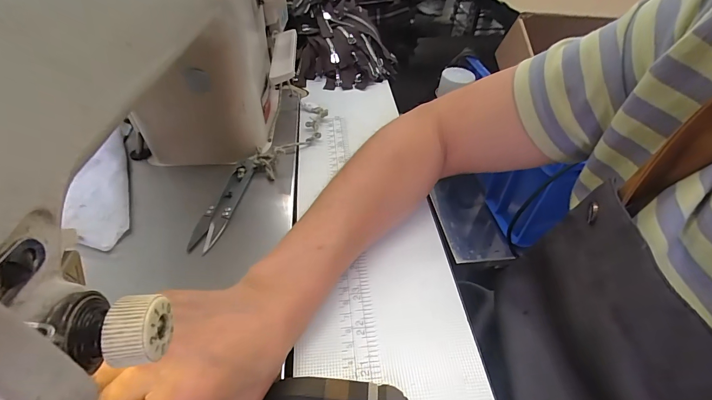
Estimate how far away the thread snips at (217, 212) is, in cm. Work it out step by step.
Endpoints: (244, 161), (190, 252)
Real span ≈ 9.2 cm
Apparent span = √((244 - 190)² + (252 - 161)²) = 106 px
Focal length ≈ 350 px
Distance = focal length · real span / apparent span = 350 · 9.2 / 106 = 30.4 cm
